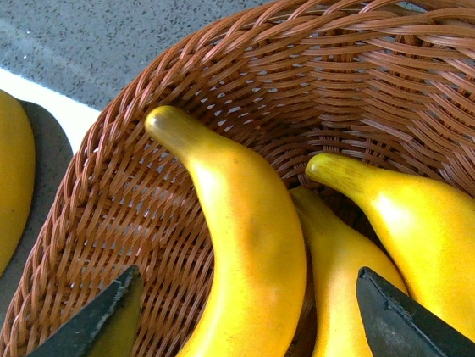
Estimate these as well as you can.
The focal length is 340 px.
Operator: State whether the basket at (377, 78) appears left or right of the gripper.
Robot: right
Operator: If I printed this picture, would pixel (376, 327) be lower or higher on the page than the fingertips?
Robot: Pixel (376, 327) is lower in the picture.
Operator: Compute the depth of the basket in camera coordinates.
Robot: 137 mm from the camera.
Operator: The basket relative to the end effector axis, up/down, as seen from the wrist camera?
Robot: 44 mm up relative to the gripper axis.
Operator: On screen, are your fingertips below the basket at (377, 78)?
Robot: Yes.
